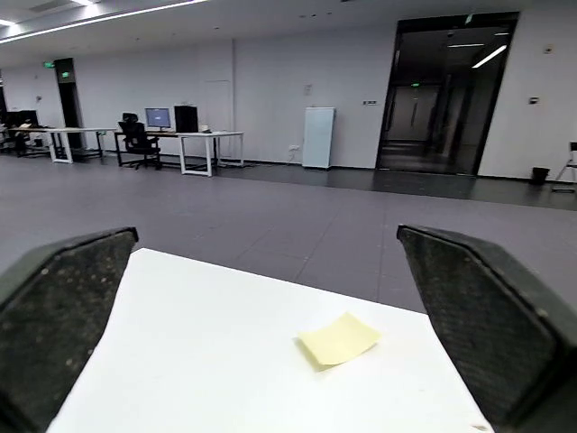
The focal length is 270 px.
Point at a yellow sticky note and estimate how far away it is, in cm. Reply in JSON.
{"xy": [338, 339], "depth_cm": 30.4}
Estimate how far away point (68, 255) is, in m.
0.07
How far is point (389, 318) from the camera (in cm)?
34.0
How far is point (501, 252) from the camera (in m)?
0.06
